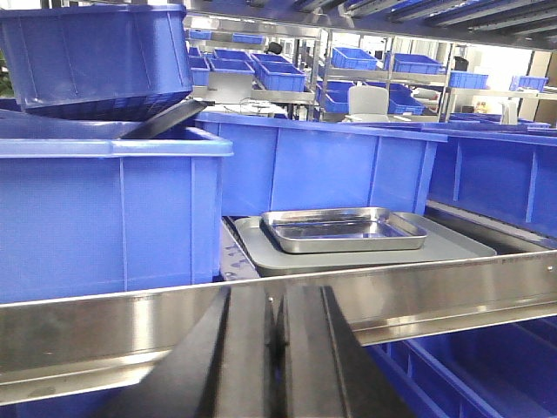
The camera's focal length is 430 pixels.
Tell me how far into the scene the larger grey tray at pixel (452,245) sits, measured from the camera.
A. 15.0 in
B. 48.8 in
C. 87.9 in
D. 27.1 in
D. 27.1 in
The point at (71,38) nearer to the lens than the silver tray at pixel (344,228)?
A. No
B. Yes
A. No
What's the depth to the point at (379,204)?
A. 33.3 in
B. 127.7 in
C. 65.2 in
A. 33.3 in
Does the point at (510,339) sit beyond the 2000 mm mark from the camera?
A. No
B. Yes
A. No
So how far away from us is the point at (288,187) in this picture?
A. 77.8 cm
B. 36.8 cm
A. 77.8 cm
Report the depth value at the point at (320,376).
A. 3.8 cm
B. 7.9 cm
B. 7.9 cm
